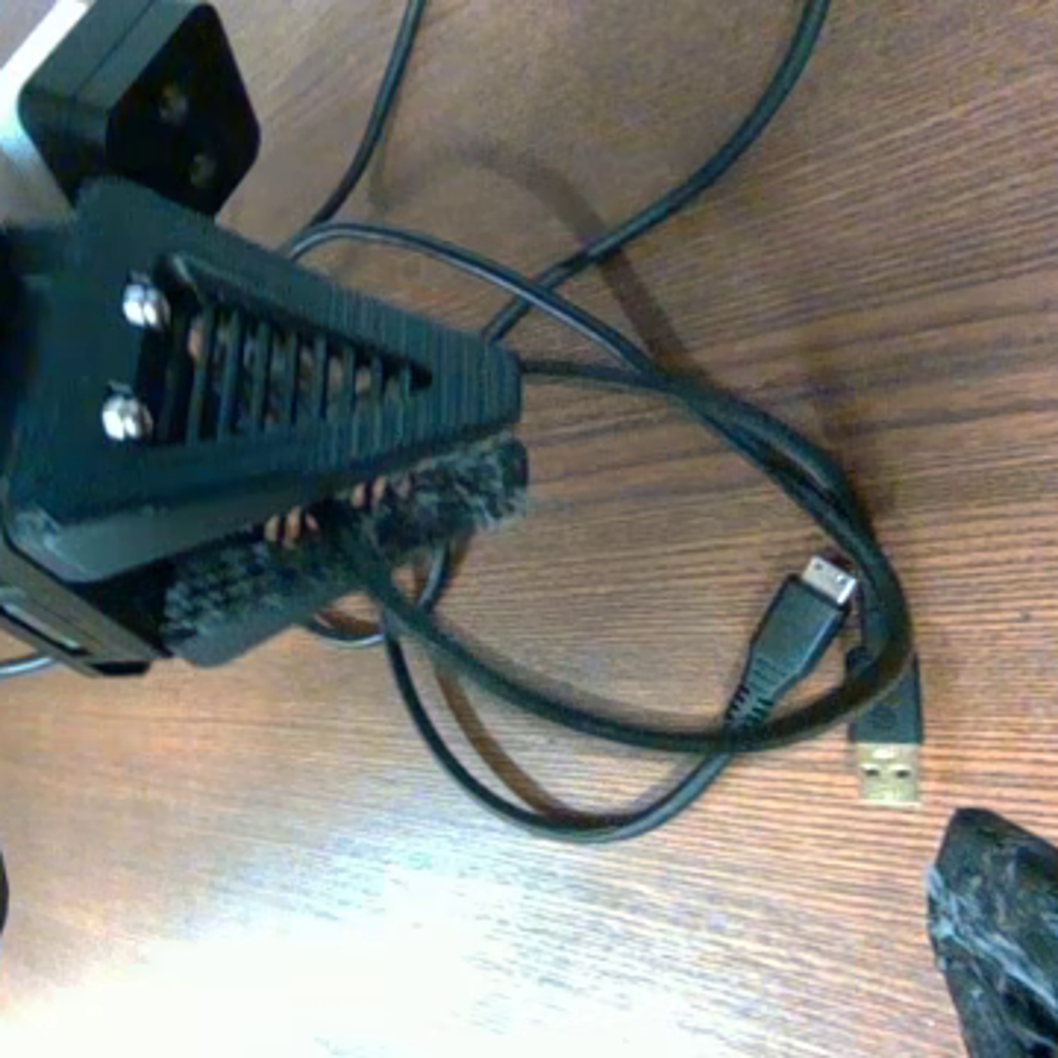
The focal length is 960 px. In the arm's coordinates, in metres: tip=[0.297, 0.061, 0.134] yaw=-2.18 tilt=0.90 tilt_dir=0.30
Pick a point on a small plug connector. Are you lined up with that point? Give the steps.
Small plug connector: at (803, 621)
Spot straight below the gripper: (965, 730)
Error right in the image ≈ -0.031 m
Error up in the image ≈ 0.021 m
Image right, in the arm's axes = (cos(yaw), sin(yaw)) = (cos(-2.18), sin(-2.18)) = (-0.572, -0.820)
Image up, in the arm's axes = (-sin(yaw), cos(yaw)) = (0.820, -0.572)
Move = error right × image right + error up × image up = -0.031 × (-0.572, -0.820) + 0.021 × (0.820, -0.572) = (0.035, 0.013) m
Target = tip + move = (0.297, 0.061) + (0.035, 0.013) = (0.332, 0.074) m
Distance to move = √(0.035² + 0.013²) = 0.037 m
Lined up (within 0.02 m)? 0.037 ≥ 0.02, so no
